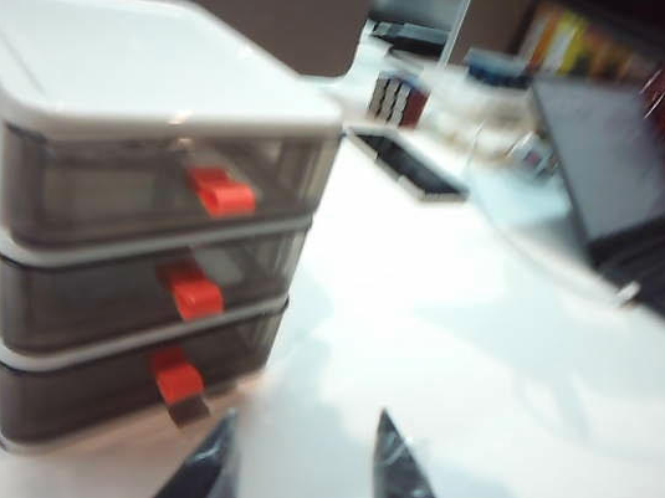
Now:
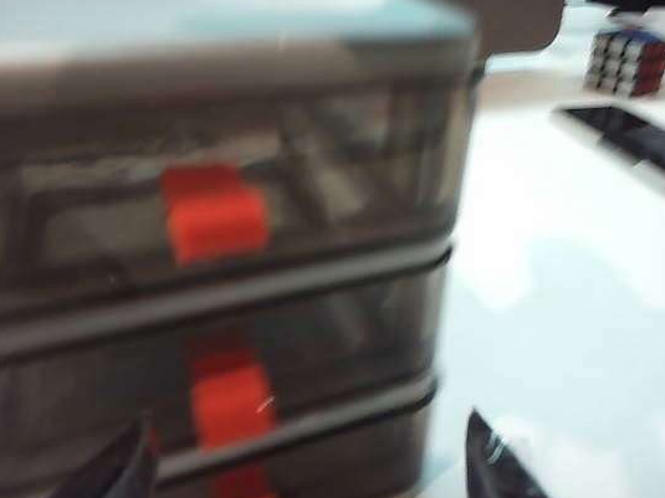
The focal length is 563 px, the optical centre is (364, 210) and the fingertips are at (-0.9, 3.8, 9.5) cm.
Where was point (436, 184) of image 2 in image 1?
[307, 188]
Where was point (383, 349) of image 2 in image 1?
[259, 278]
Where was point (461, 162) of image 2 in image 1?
[324, 179]
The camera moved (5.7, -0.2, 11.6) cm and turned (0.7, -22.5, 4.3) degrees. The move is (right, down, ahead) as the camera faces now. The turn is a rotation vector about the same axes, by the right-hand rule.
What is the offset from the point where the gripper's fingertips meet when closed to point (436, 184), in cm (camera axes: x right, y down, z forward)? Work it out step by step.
Same point in image 1: (307, 188)
Lens distortion: small
Without the rotation = (307, 188) rotated by (-0.7, 22.5, -4.3) degrees = (532, 190)
Disparity in x = 532 - 436 = 96 px
Pixels from centre = 532 - 364 = 168 px
Depth = (focal length * move right - pixels from centre * move ahead) / disparity = (563 * 5.7 - 168 * 11.6) / 96 = (3209.1 - 1948.8) / 96 = 1260.3 / 96 = 13.1 cm
Right of the camera = (x - centre x) * depth / focal length = (436 - 364) * 13.1 / 563 = 1.7 cm
Down from the camera = (y - centre y) * depth / focal length = (184 - 210) * 13.1 / 563 = -0.6 cm
From the fingertips = (right, down, depth) - fingertips = (1.7, -0.6, 13.1) - (-0.9, 3.8, 9.5) = (2.6, -4.4, 3.6) cm
Between the fingers? no
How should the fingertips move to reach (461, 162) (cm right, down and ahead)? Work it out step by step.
Same point in image 1: (324, 179)
Lens distortion: small
Without the rotation = (324, 179) rotated by (-0.7, 22.5, -4.3) degrees = (549, 179)
Disparity in x = 549 - 461 = 88 px
Pixels from centre = 549 - 364 = 185 px
Depth = (focal length * move right - pixels from centre * move ahead) / disparity = (563 * 5.7 - 185 * 11.6) / 88 = (3209.1 - 2146) / 88 = 1063.1 / 88 = 12.1 cm
Right of the camera = (x - centre x) * depth / focal length = (461 - 364) * 12.1 / 563 = 2.1 cm
Down from the camera = (y - centre y) * depth / focal length = (162 - 210) * 12.1 / 563 = -1.0 cm
From the fingertips = (right, down, depth) - fingertips = (2.1, -1.0, 12.1) - (-0.9, 3.8, 9.5) = (3.0, -4.8, 2.6) cm
Between the fingers? no
